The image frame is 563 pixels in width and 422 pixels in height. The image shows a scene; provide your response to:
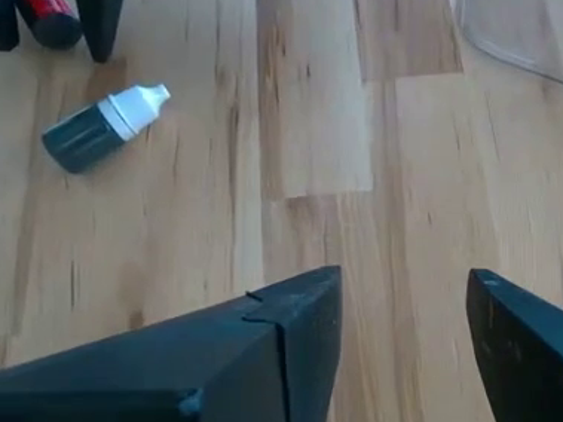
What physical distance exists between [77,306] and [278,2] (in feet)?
0.498

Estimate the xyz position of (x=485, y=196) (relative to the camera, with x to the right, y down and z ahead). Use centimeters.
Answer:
(7.8, -0.5, 17.6)

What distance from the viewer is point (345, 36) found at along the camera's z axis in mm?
210

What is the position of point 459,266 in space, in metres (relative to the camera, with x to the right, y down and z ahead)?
(0.065, 0.021, 0.169)

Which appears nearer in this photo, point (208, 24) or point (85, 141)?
point (85, 141)

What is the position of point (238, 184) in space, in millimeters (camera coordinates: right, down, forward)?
(-16, -10, 196)

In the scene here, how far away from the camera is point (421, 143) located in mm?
188

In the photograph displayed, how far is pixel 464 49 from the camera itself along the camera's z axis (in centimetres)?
19.8

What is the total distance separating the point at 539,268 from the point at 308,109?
11.1 centimetres

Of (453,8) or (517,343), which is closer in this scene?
(517,343)

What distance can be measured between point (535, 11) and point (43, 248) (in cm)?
22.7

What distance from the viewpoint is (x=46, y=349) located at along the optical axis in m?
0.187

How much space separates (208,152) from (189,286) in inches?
2.13

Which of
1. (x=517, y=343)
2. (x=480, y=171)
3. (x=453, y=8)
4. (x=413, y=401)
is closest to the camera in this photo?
(x=517, y=343)

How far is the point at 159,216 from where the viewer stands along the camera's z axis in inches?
7.75

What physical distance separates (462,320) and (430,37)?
0.121m

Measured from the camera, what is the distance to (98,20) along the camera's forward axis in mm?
204

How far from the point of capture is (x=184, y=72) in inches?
8.56

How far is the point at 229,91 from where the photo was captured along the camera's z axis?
0.210 m

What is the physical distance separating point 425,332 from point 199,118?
0.125 metres

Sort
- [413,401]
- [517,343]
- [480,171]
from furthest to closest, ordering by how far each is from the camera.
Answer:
[480,171] > [413,401] > [517,343]

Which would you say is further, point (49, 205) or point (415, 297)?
point (49, 205)

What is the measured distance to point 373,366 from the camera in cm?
16.4
